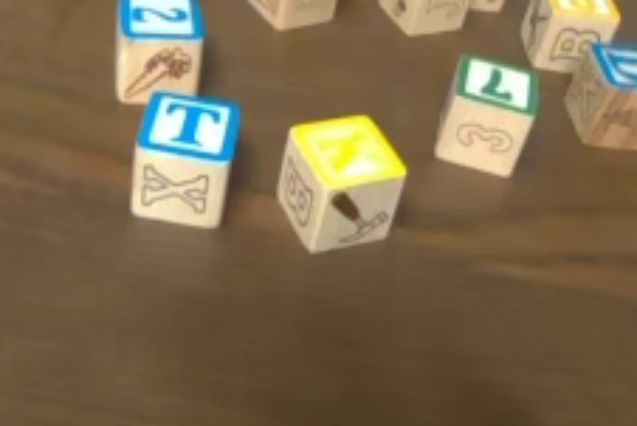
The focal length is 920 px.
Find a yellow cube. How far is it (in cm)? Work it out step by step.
Location: (339, 170)
Edges: (331, 119), (353, 244)
Size in pixels = √((353 − 331)² + (244 − 119)²) = 127 px
Actual size ≈ 4.1 cm
Distance = focal length × actual size / size in pixels = 920 × 4.1 / 127 = 29.7 cm
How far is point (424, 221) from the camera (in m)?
0.315
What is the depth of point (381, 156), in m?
0.290
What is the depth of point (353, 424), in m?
0.250
